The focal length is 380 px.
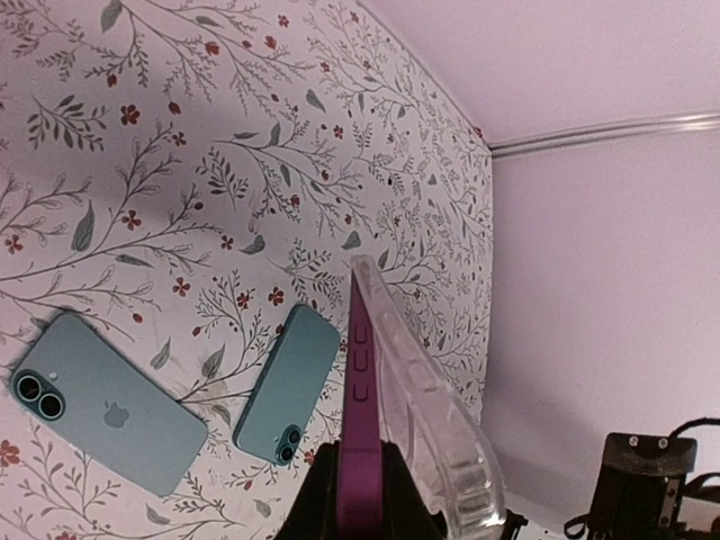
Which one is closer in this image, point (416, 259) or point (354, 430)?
point (354, 430)

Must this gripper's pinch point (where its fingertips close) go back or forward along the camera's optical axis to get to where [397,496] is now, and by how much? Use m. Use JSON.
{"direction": "back", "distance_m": 0.027}

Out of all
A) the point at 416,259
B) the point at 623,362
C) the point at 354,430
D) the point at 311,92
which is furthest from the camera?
the point at 623,362

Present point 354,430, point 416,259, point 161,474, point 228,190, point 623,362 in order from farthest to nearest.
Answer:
point 623,362, point 416,259, point 228,190, point 161,474, point 354,430

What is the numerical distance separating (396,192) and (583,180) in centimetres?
50.2

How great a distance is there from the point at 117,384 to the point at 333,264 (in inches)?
9.50

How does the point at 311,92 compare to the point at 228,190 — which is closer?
the point at 228,190

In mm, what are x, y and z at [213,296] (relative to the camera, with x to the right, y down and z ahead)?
(-112, 25, 287)

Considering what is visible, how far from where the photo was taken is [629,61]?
49.2 centimetres

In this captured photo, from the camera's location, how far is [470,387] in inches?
25.99

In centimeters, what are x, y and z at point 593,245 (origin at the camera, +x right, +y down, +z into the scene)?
(48.4, -3.9, 68.3)

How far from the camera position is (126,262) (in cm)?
23.4

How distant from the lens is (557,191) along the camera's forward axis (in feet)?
2.478

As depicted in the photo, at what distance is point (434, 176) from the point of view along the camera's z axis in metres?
0.588

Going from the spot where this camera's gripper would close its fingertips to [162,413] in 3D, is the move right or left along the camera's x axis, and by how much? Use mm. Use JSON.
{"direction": "left", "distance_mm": 142}

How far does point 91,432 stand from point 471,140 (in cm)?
76.9

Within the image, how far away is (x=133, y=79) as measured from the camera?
9.21 inches

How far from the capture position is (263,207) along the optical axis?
1.085 feet

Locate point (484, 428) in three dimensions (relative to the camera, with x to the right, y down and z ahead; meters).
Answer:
(0.271, 0.346, 0.733)

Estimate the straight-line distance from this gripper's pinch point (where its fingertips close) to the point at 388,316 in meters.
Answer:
0.042

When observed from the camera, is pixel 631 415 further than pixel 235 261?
Yes

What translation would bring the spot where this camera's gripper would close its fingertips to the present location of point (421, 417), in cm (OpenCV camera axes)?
(1.8, -0.8, 0.9)

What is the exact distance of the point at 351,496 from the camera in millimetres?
64

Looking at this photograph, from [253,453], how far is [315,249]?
0.664 ft

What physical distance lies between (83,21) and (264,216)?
0.229 m

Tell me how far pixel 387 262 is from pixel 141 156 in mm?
312

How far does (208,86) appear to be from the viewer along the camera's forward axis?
11.28 inches
